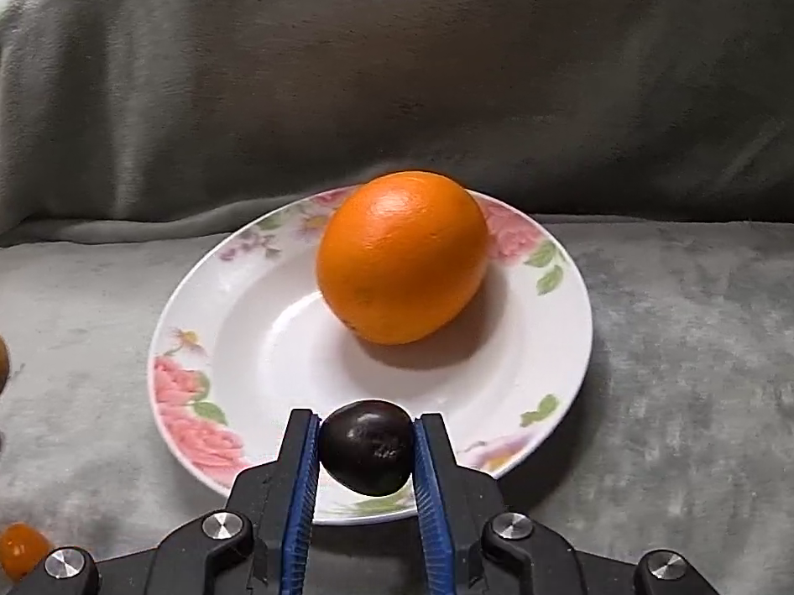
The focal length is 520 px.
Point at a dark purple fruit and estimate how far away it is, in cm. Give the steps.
Position in the image: (366, 446)
Edge pixels: (366, 400), (366, 495)
Size in the image = 495 − 400 = 95 px
Real size ≈ 2.2 cm
Depth = focal length × real size / size in the image = 520 × 2.2 / 95 = 12.0 cm
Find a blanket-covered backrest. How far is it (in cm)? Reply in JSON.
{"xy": [398, 44], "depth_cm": 22.8}
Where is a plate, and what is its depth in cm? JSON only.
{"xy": [205, 388], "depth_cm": 20.2}
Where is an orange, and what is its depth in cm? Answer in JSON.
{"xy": [402, 268], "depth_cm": 18.3}
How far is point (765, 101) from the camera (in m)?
0.19
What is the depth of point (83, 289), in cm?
30.3
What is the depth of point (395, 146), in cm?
27.4
